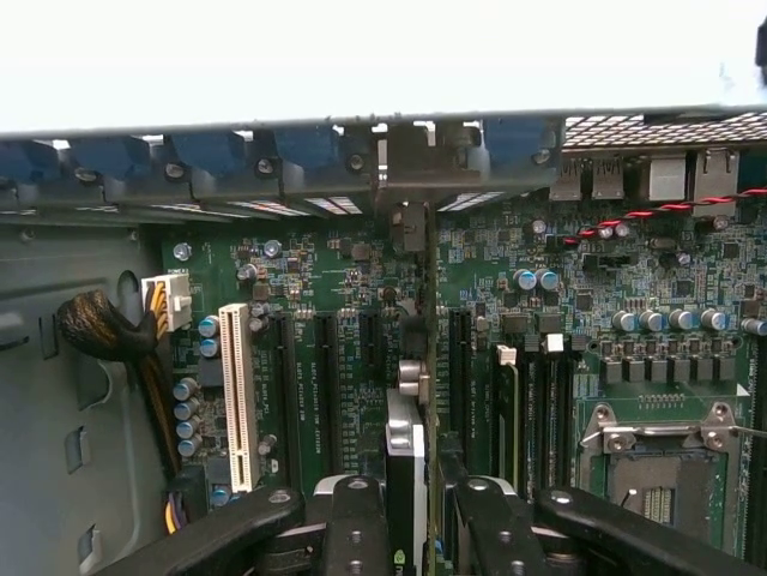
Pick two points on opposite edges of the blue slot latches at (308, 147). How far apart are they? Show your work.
Physical size ≈ 1.2 cm
Opposite edges: (277, 150), (338, 146)
Size in the image = √((338 - 277)² + (150 - 146)²) = 61 px
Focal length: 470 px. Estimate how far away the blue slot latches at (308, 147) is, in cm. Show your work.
Depth = focal length · physical size / size in the image = 470 · 1.2 / 61 = 9.2 cm
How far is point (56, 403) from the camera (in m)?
0.157
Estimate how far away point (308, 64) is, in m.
0.063
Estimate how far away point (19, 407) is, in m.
0.141
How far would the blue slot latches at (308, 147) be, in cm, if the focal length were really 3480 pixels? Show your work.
Depth = focal length · physical size / size in the image = 3480 · 1.2 / 61 = 68.5 cm
